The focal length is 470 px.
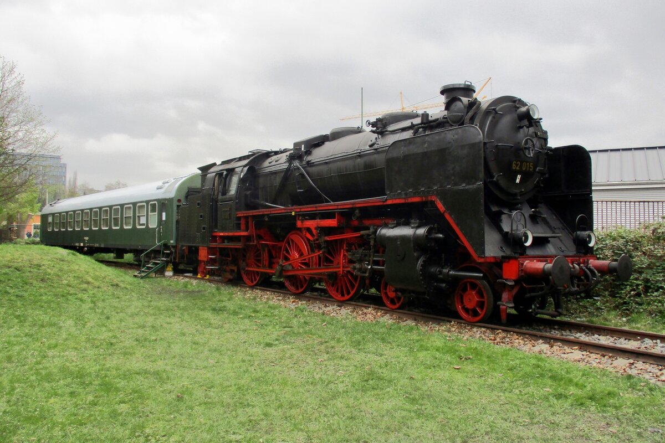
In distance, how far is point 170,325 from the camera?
7.39 metres

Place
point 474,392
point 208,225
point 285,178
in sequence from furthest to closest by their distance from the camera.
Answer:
point 208,225, point 285,178, point 474,392

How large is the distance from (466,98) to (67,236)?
23977 millimetres

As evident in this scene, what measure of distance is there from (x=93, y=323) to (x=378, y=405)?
5153 mm

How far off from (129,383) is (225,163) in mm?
10700

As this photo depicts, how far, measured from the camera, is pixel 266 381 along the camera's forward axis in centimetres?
477

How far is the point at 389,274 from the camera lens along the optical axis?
8016mm

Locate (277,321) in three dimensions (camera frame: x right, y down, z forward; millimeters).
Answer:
(-916, 1661, 7828)

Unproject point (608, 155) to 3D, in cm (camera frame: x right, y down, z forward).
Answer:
(1157, -276, 1978)

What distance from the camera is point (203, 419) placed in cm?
386

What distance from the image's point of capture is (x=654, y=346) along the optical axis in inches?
247

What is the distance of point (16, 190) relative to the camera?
1873 cm

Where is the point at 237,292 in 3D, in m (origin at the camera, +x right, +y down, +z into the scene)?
(-2.42, 1.80, 11.98)

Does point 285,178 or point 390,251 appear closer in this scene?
point 390,251

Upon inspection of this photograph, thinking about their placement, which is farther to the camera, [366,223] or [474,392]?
[366,223]

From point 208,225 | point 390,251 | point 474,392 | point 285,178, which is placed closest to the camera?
point 474,392

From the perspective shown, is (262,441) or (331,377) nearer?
(262,441)

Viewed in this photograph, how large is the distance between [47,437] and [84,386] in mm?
1087

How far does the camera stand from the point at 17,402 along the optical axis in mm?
4055

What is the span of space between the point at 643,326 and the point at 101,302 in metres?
9.60

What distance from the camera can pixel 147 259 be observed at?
18781mm

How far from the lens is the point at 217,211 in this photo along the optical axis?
1379cm

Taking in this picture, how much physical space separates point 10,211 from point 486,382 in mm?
39320
